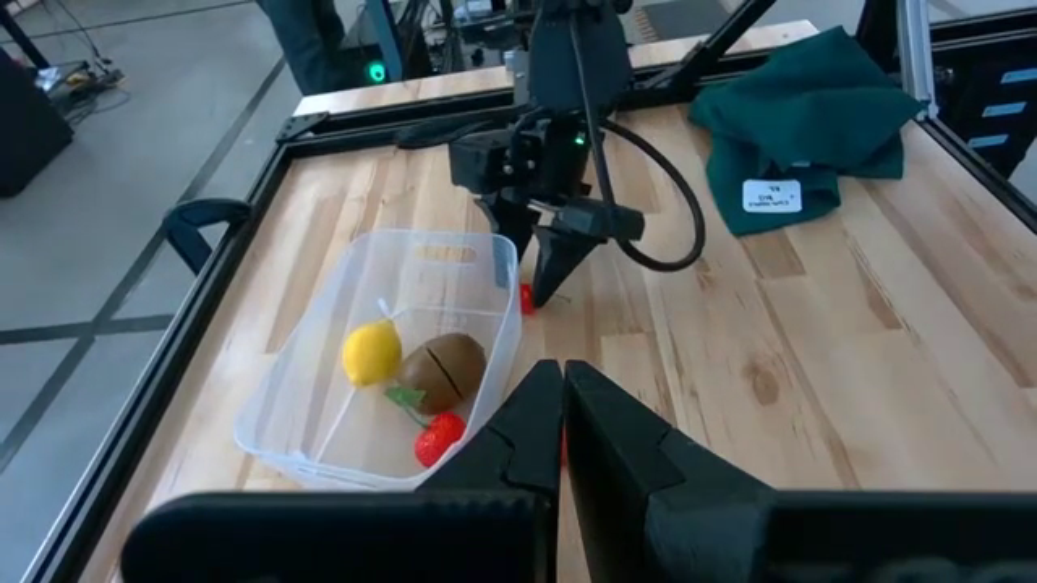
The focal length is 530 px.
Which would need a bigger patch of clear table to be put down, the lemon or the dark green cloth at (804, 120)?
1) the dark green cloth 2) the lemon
1
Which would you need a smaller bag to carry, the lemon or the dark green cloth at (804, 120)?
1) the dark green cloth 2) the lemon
2
